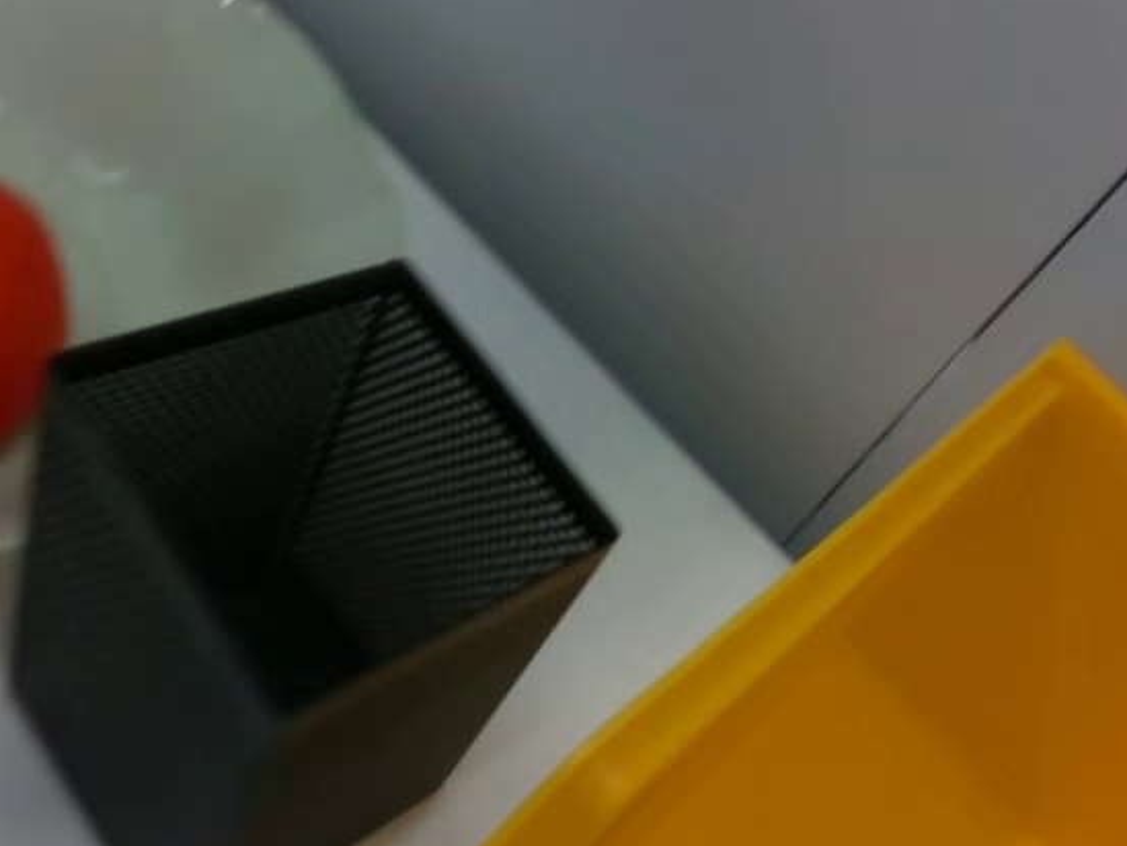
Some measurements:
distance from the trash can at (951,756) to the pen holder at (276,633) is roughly 0.198 m
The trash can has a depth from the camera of 0.369 m.
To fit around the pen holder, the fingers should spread 0.124 m.
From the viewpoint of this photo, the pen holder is 0.300 m away.
